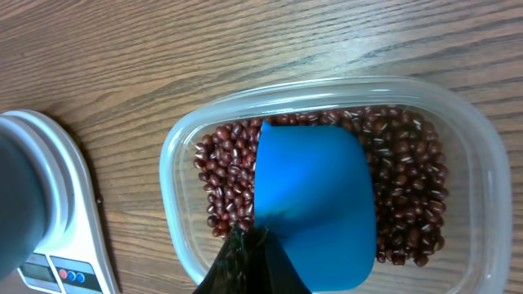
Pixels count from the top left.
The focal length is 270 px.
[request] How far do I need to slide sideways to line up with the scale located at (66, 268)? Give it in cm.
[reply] 21.6 cm to the left
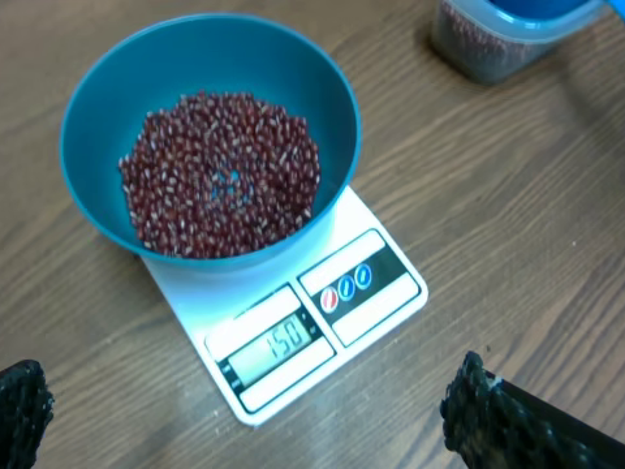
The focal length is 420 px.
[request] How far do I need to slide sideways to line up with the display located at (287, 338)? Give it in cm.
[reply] 2.1 cm to the right
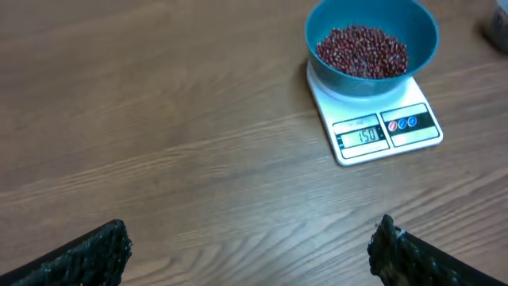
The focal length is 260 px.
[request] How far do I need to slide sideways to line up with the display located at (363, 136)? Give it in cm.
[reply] 15.6 cm to the right
